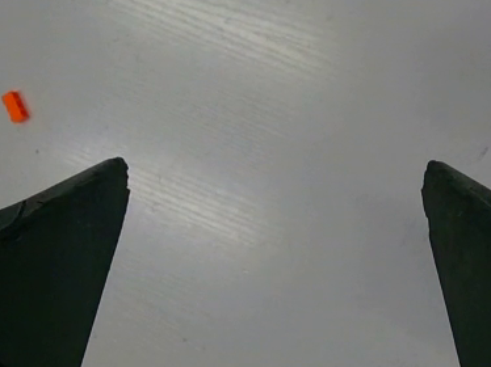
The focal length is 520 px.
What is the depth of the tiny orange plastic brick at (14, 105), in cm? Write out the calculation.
Actual size ≈ 2.7 cm
Endpoints: (9, 91), (22, 123)
Size in the image = √((22 - 9)² + (123 - 91)²) = 35 px
Distance = focal length · actual size / size in the image = 520 · 2.7 / 35 = 40.1 cm
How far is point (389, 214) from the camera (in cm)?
34.4
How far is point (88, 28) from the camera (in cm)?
39.4
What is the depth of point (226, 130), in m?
0.37
